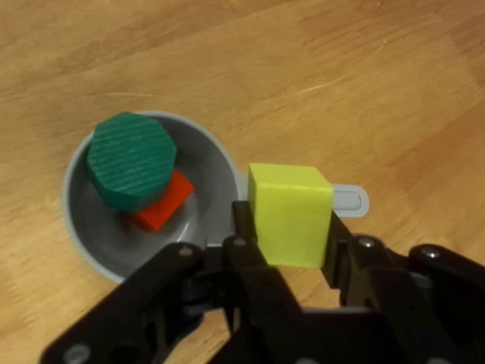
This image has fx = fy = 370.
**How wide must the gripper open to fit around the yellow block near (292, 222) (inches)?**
Somewhere near 1.2 inches.

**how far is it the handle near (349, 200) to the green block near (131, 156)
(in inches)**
Roughly 5.1 inches in a straight line.

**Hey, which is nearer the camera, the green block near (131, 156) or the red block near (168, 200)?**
The green block is closer to the camera.

